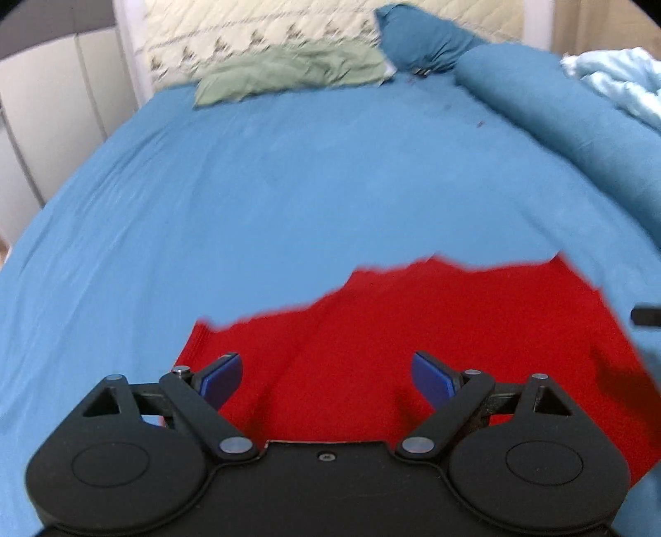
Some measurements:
- farther one between the surface at (576, 324) and the surface at (166, 167): surface at (166, 167)
- depth gap the surface at (410, 128) vs the surface at (156, 388) (inches): 18.0
- the surface at (305, 307) camera range (inches): 10.1
